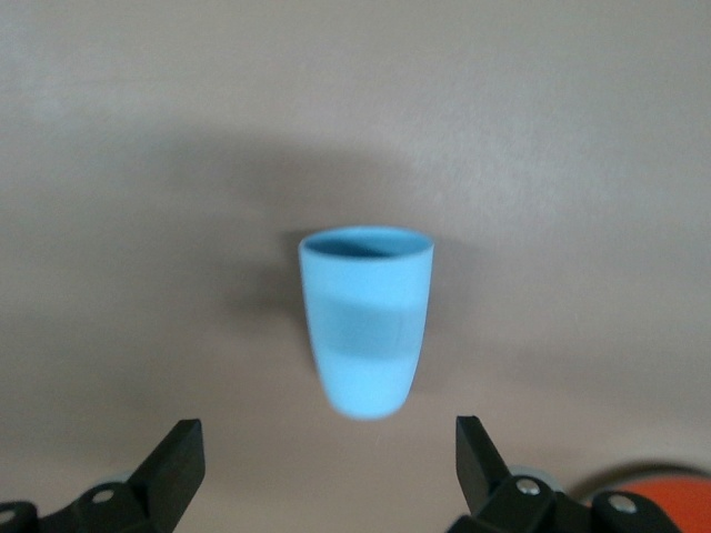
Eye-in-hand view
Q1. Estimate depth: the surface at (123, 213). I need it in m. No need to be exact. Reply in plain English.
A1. Depth: 0.29m.

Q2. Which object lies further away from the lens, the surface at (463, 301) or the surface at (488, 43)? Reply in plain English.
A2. That would be the surface at (463, 301).

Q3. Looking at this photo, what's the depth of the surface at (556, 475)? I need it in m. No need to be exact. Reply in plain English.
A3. Maybe 0.32m.

